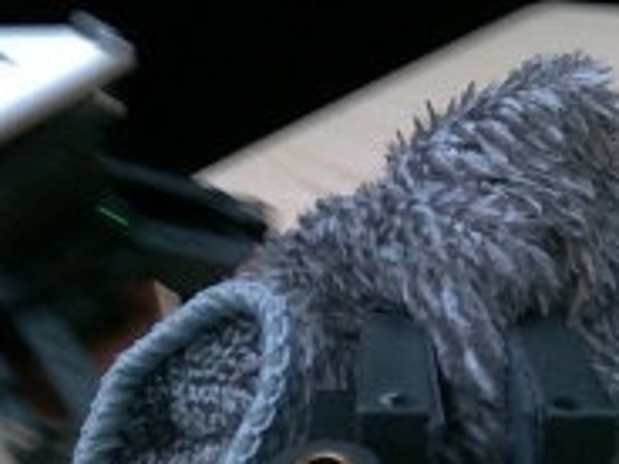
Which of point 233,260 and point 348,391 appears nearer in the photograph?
point 348,391

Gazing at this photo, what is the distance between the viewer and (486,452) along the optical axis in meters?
0.083

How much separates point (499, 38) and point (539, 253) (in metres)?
0.637

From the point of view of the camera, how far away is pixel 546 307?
92mm

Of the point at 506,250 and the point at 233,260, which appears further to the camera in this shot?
the point at 233,260

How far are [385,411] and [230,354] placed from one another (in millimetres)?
36

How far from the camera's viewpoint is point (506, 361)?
8.7cm

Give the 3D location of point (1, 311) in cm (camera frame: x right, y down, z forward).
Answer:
(-8.9, 2.3, 22.1)

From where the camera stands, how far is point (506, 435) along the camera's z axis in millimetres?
83

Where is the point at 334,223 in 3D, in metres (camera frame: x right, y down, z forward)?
(0.004, -0.001, 0.102)

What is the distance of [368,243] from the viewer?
9.7cm

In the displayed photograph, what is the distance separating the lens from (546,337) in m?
0.085

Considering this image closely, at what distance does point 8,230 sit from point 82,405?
2.39 inches

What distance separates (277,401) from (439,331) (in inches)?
0.87

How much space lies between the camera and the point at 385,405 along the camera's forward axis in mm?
74

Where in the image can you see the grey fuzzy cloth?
(513, 179)

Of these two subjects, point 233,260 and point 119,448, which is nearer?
point 119,448

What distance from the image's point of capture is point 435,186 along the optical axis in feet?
0.317
